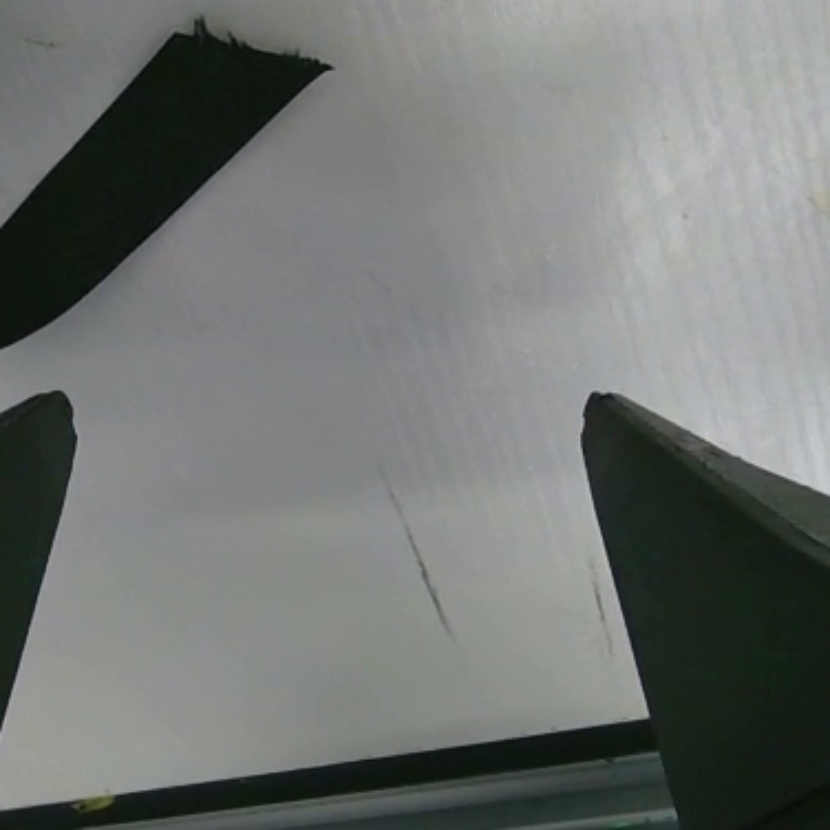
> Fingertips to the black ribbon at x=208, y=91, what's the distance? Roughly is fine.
3in.
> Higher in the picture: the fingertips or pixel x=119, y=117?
Pixel x=119, y=117.
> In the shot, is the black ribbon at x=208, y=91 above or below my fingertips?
Above.
